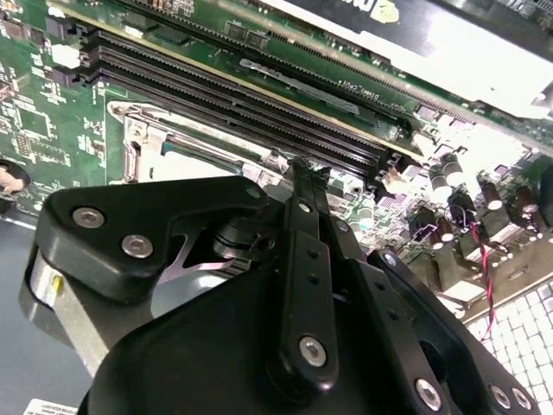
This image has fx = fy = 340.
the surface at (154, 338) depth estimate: 59 mm.
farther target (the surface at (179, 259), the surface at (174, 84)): The surface at (174, 84).
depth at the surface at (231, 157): 171 mm.
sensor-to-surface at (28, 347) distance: 193 mm.
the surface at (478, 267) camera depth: 182 mm.
